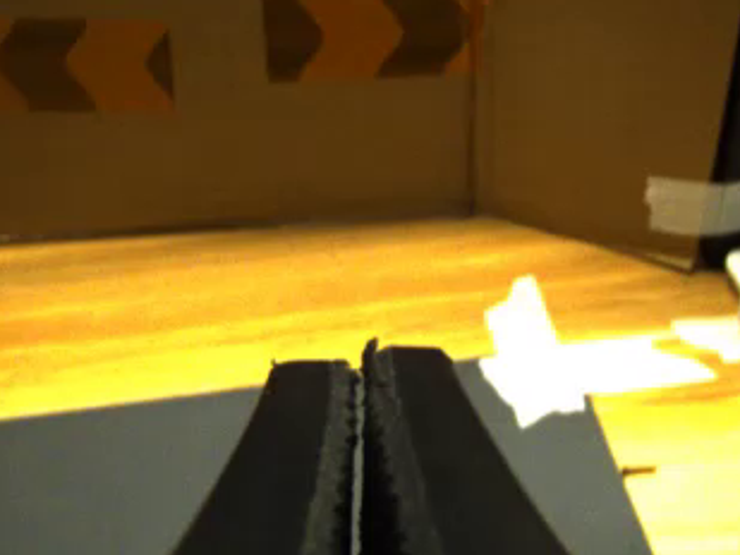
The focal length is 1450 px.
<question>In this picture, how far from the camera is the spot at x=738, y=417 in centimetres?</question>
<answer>52.5</answer>
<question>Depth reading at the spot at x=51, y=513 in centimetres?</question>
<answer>52.0</answer>
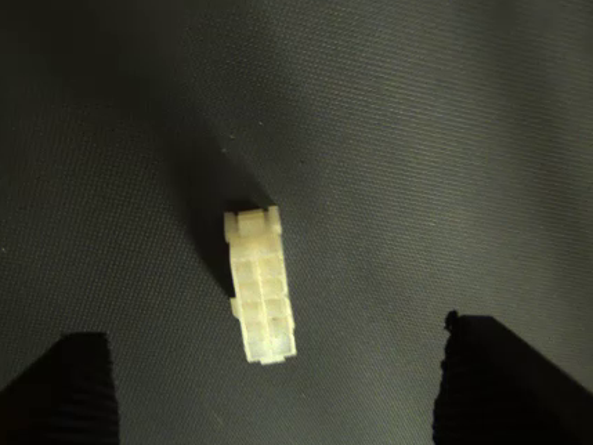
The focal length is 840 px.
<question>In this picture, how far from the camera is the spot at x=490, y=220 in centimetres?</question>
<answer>19.7</answer>
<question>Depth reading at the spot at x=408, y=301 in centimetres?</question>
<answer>20.1</answer>
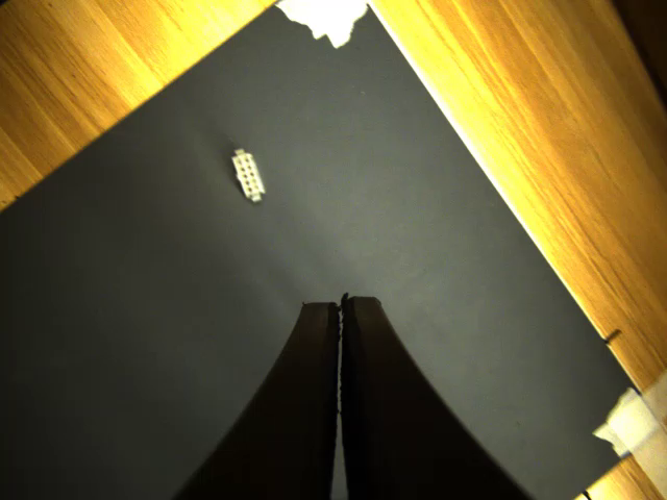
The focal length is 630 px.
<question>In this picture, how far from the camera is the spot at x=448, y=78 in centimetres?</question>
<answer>33.5</answer>
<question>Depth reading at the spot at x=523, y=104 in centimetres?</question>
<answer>34.2</answer>
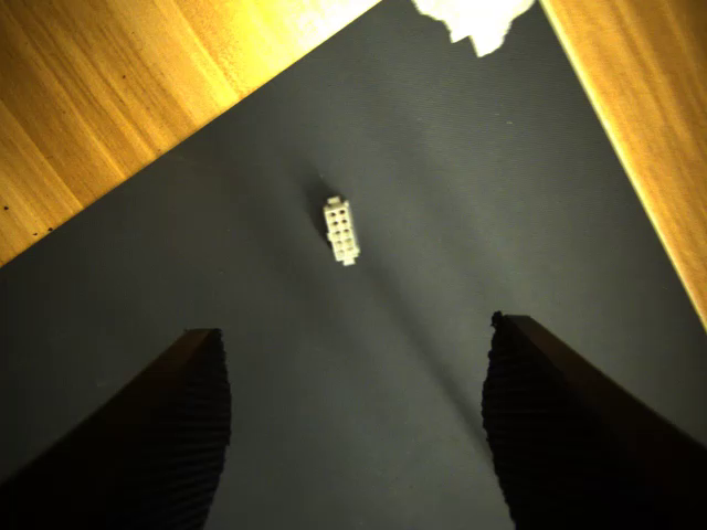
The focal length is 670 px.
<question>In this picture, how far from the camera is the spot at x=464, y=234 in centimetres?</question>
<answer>27.6</answer>
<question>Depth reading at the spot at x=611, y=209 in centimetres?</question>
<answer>27.4</answer>
